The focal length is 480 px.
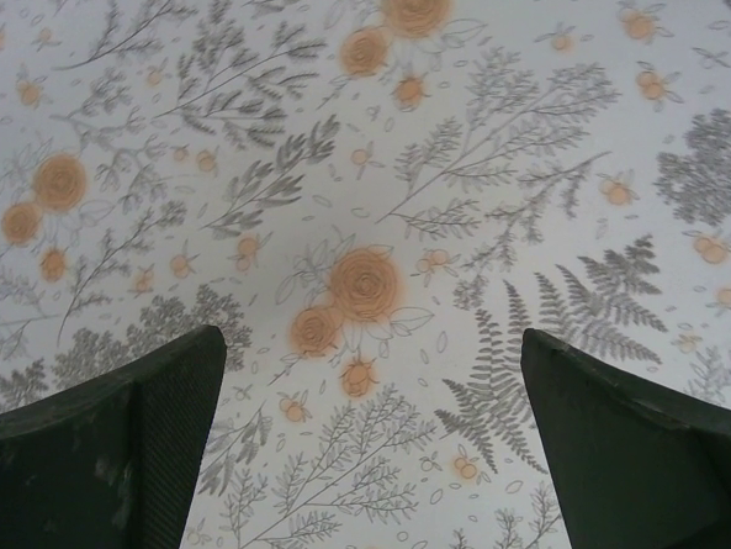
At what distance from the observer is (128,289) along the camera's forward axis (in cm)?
31.8

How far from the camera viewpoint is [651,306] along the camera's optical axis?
10.52 inches

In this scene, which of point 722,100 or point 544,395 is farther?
point 722,100

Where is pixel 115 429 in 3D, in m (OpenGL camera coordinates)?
(-0.045, -0.028, -0.085)

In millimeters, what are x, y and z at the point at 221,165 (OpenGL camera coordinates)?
(-92, 69, -308)

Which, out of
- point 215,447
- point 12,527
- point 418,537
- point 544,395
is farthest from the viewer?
point 215,447

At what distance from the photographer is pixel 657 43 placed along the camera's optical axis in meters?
0.269

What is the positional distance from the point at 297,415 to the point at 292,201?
132 mm

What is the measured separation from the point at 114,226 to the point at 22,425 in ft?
0.924

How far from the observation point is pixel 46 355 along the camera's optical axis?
32.7 cm

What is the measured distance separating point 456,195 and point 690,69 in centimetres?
14.5

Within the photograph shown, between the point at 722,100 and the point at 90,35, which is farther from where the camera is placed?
the point at 90,35

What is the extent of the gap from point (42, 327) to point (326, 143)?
231 millimetres

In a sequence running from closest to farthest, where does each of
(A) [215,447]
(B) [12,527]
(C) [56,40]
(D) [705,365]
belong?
(B) [12,527]
(D) [705,365]
(A) [215,447]
(C) [56,40]

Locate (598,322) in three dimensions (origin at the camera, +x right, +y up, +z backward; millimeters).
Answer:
(132, -27, -272)

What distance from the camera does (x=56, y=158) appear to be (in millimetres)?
327

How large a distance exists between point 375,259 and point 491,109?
11.1 cm

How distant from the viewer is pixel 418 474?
286 millimetres

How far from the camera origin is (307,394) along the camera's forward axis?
0.298 m

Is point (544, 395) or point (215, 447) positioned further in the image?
point (215, 447)

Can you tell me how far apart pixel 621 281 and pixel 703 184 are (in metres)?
0.069

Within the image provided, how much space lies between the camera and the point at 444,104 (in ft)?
0.941

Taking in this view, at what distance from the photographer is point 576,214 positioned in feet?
0.900
